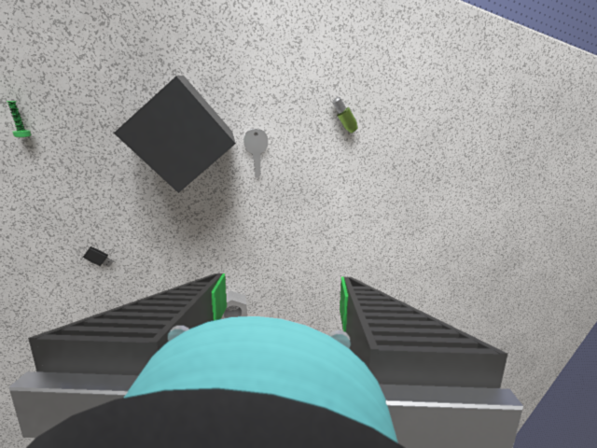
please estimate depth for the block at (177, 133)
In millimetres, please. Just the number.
233
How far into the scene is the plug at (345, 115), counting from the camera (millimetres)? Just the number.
302
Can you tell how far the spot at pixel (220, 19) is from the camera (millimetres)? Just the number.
260
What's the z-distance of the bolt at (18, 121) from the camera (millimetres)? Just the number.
251
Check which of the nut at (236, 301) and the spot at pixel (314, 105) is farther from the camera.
nut at (236, 301)
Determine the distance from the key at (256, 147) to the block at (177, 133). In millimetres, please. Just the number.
86
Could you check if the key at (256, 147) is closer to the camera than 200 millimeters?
no
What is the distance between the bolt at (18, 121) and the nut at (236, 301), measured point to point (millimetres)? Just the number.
247
